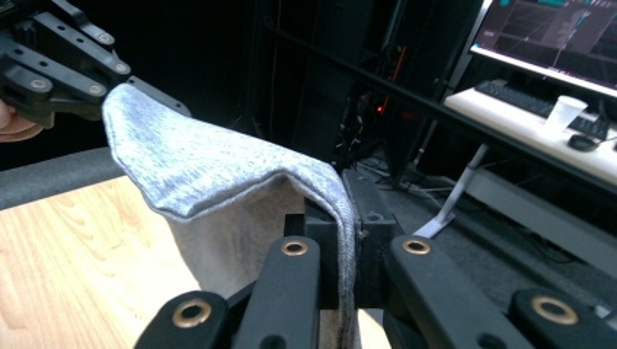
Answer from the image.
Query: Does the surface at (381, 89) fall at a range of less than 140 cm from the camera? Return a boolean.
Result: True
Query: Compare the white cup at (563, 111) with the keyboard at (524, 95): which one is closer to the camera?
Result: white cup
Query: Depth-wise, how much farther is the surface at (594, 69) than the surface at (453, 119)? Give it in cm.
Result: 16.2
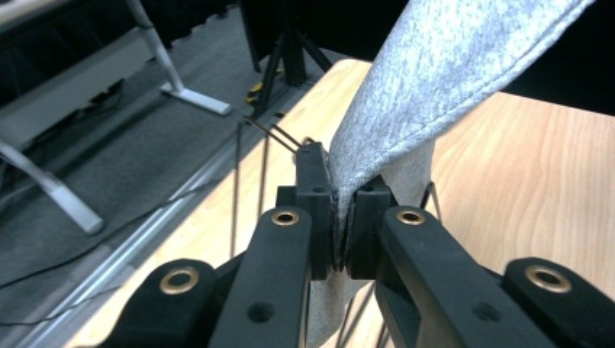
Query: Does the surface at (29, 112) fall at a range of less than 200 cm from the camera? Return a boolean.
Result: True
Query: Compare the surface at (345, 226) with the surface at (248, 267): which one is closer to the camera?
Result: surface at (248, 267)
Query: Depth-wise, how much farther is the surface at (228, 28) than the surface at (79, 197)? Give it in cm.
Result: 85.8
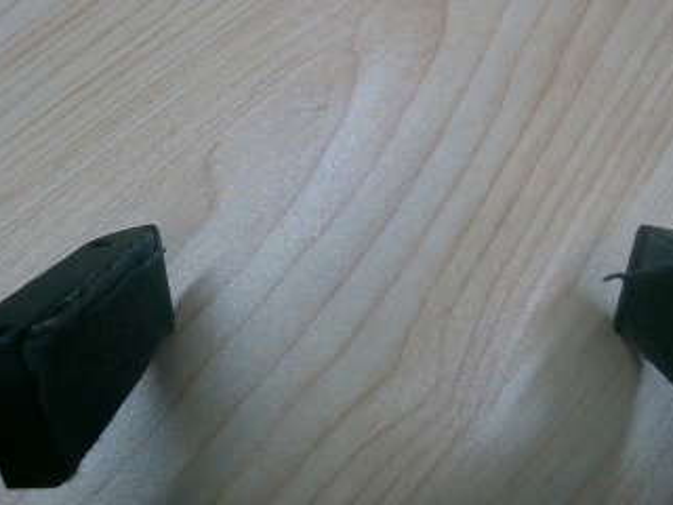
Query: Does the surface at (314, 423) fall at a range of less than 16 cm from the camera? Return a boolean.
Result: True
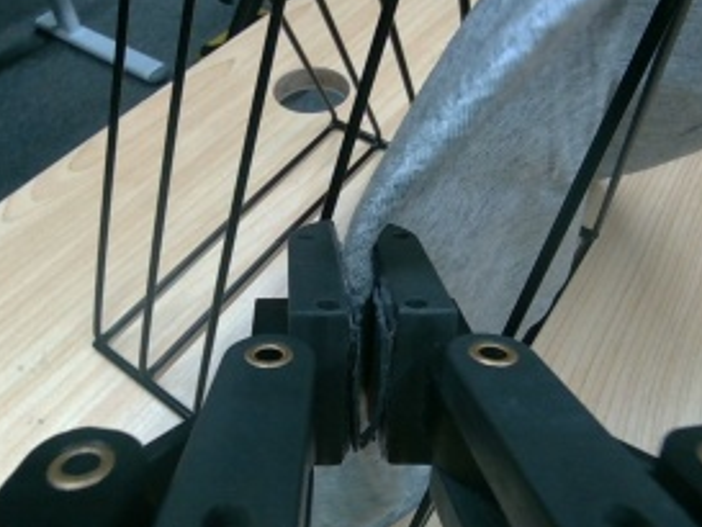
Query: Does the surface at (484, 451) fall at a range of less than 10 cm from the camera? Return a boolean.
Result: True
